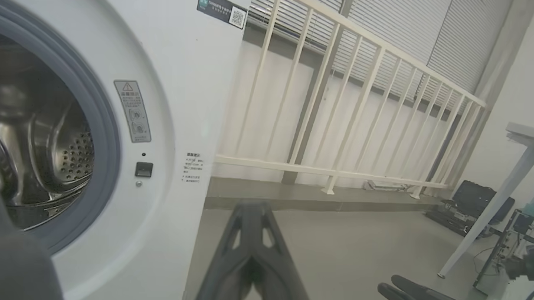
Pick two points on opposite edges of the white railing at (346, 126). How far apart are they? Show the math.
Actual size ≈ 94.0 cm
Edges: (328, 192), (373, 33)
Size in pixels = √((373 - 328)² + (192 - 33)²) = 165 px
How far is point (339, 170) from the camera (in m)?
1.863
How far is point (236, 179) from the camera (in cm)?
175.6
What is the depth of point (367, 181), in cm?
213.0
